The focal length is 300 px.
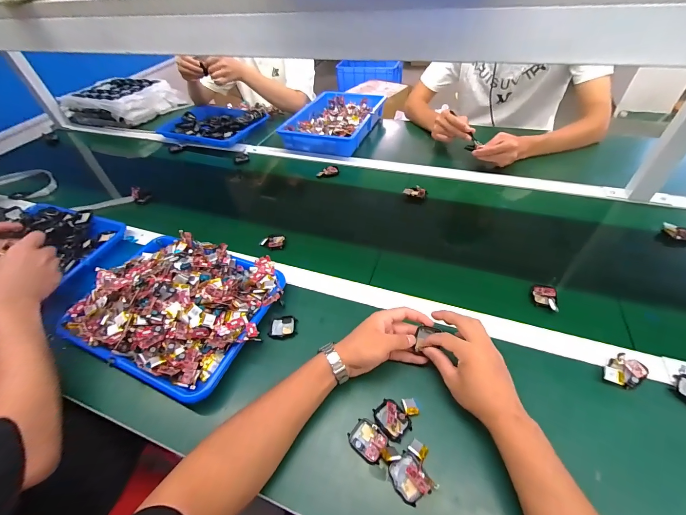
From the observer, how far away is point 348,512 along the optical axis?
0.348 m

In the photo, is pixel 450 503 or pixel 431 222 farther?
pixel 431 222

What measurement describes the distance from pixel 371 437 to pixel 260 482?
140 millimetres

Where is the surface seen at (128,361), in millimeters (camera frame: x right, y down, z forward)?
(-327, 158, 465)

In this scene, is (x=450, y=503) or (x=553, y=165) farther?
(x=553, y=165)

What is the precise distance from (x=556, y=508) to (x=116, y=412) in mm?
552

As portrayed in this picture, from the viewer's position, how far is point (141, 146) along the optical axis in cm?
113.4

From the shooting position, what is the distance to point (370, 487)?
0.360m

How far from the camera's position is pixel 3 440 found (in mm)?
339

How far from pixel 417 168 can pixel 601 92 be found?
488mm

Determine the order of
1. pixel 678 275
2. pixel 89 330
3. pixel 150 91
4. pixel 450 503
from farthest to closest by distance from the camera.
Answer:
pixel 150 91 > pixel 678 275 > pixel 89 330 > pixel 450 503

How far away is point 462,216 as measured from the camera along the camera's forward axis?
124.1 centimetres

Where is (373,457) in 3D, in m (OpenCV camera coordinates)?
(0.037, 0.243, 0.371)

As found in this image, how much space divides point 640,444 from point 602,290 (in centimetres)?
48.1

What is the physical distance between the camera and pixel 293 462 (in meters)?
0.373

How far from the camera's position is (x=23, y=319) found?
0.430 meters

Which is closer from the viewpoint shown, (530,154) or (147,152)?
(530,154)

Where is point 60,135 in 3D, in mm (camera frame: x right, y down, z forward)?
(-1033, -444, 1113)

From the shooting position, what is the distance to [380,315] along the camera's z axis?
43.3cm

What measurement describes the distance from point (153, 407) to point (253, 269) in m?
0.257

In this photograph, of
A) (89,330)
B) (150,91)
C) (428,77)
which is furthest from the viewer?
(150,91)

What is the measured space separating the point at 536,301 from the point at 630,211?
39.5 cm

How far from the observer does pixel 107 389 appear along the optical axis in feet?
1.457
